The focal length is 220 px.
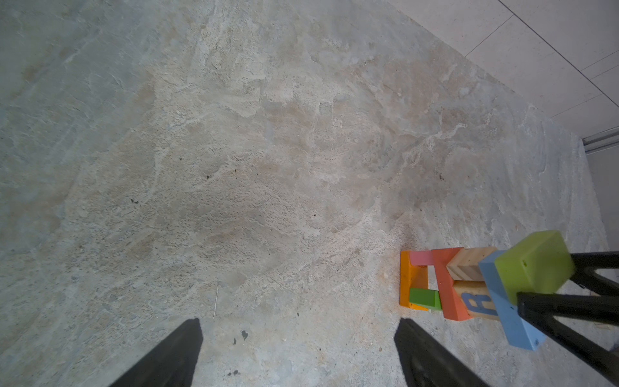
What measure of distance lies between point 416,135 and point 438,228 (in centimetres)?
12.9

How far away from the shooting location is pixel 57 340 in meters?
0.142

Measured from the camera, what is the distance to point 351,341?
0.709 ft

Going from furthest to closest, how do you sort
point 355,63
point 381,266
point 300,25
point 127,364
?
point 355,63 > point 300,25 > point 381,266 > point 127,364

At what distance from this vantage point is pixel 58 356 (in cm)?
14.1

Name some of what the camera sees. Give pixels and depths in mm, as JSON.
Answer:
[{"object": "lime block", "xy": [532, 264], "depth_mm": 138}, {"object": "blue plank", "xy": [505, 302], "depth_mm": 160}]

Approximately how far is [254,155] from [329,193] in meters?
0.091

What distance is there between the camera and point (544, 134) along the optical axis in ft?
1.576

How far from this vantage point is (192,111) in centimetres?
20.8

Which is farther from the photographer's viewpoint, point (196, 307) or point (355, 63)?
point (355, 63)

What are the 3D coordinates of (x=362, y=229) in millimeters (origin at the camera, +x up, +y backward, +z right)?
(-26, -249, 72)

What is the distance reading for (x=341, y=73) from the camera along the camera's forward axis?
0.292 m

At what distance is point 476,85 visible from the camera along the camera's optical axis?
41.9 cm

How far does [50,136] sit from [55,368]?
15.3cm

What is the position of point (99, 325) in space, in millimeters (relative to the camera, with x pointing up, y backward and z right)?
(-78, -151, -140)

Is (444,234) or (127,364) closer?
(127,364)

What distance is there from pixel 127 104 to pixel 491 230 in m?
0.488

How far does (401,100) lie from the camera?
0.326 m
